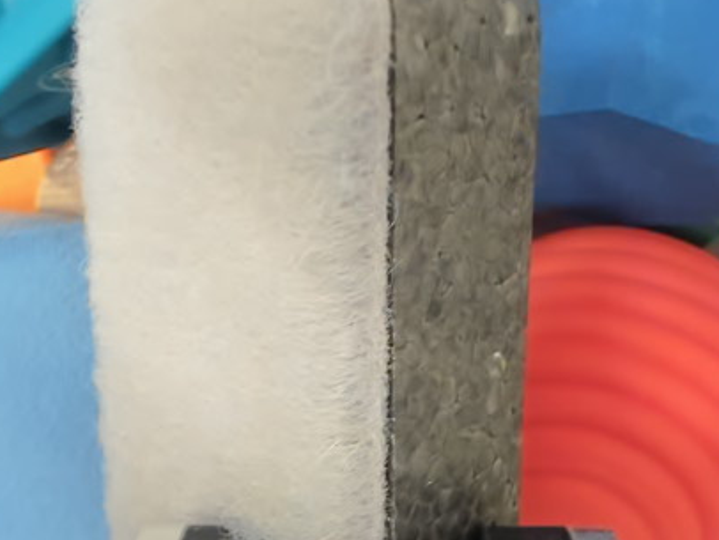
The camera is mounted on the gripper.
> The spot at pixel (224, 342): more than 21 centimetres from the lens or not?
No.
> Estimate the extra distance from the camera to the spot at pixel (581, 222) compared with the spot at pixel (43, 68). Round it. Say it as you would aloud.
Four centimetres.
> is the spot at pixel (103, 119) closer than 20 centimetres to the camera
Yes.
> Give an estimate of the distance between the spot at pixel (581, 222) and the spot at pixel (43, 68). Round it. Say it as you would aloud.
Eleven centimetres.
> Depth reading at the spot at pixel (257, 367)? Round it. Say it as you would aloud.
Thirteen centimetres.
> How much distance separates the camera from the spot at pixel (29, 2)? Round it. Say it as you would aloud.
Thirteen centimetres.
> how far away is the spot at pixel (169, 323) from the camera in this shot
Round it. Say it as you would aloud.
Thirteen centimetres.
